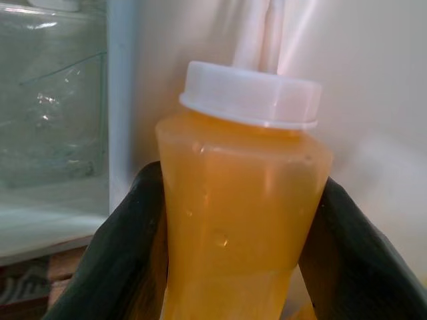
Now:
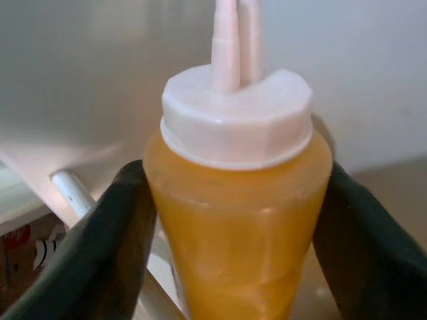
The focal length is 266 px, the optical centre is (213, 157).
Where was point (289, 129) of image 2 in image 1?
moved
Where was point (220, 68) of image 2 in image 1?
moved
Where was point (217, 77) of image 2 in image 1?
moved
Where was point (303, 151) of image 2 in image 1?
moved
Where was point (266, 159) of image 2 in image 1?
moved
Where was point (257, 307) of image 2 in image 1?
out of view
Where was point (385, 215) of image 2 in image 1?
on the gripper
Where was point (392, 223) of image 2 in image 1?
on the gripper
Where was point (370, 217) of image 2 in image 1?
on the gripper
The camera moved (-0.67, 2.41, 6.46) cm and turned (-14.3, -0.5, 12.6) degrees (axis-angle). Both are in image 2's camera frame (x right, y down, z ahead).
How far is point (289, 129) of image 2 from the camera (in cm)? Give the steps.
In image 1: it moved, so can't triangulate
Depth by eye ≈ 6.1 cm
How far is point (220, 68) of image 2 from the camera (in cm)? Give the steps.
In image 1: it moved, so can't triangulate
Depth by eye ≈ 6.1 cm
